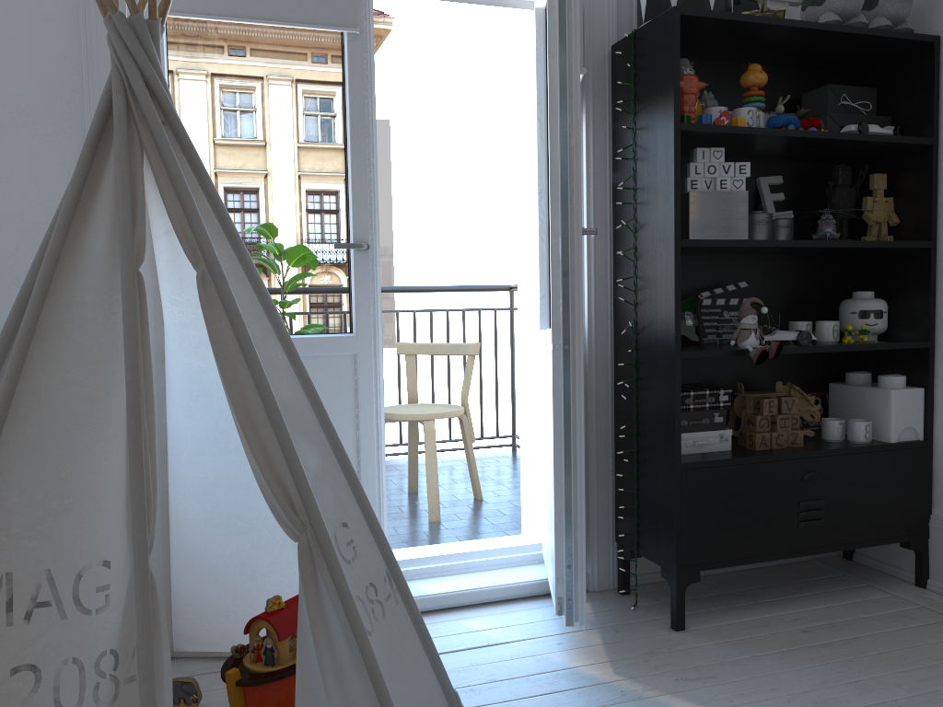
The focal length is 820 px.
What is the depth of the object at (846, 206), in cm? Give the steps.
Edge pixels: (864, 165), (844, 239)
Physical size ≈ 24.3 cm
Size in pixels = √((864 - 844)² + (239 - 165)²) = 77 px
Depth = focal length · physical size / size in pixels = 820 · 24.3 / 77 = 258.8 cm
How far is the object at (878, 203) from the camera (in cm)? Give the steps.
Edge pixels: (880, 173), (880, 240)
Physical size ≈ 21.0 cm
Size in pixels = 240 - 173 = 67 px
Depth = focal length · physical size / size in pixels = 820 · 21.0 / 67 = 257.0 cm
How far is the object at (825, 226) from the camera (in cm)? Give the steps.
Edge pixels: (750, 236), (889, 236)
Physical size ≈ 42.7 cm
Size in pixels = 889 - 750 = 139 px
Depth = focal length · physical size / size in pixels = 820 · 42.7 / 139 = 251.9 cm
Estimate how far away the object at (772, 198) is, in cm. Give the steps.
Edge pixels: (772, 176), (772, 214)
Physical size ≈ 12.5 cm
Size in pixels = 214 - 176 = 38 px
Depth = focal length · physical size / size in pixels = 820 · 12.5 / 38 = 269.7 cm
